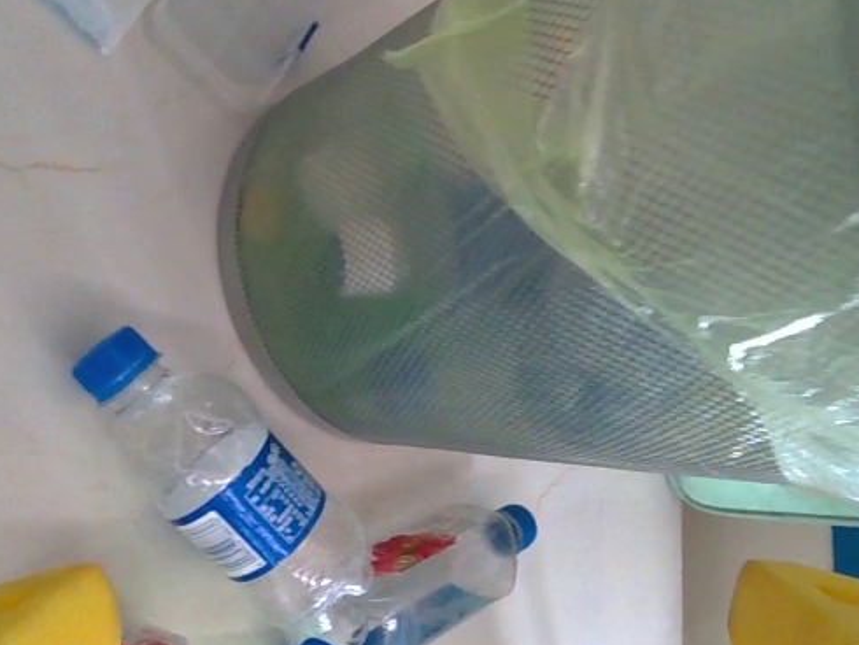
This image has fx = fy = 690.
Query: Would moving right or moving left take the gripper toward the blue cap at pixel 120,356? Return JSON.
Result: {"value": "left"}
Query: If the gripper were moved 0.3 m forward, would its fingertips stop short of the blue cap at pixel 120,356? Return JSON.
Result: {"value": false}
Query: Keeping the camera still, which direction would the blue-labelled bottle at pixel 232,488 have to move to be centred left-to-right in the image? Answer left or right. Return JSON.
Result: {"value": "right"}
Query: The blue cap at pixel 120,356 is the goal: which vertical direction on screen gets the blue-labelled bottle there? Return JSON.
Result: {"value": "up"}
